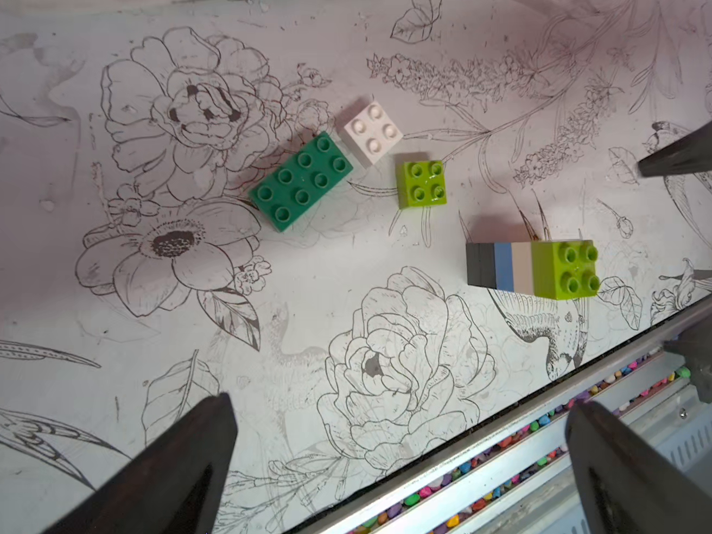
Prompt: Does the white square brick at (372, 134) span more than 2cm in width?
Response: Yep.

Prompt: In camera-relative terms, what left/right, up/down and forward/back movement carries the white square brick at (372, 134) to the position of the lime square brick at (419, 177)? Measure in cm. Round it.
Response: Right 3cm / down 3cm / forward 1cm.

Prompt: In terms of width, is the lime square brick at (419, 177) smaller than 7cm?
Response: Yep.

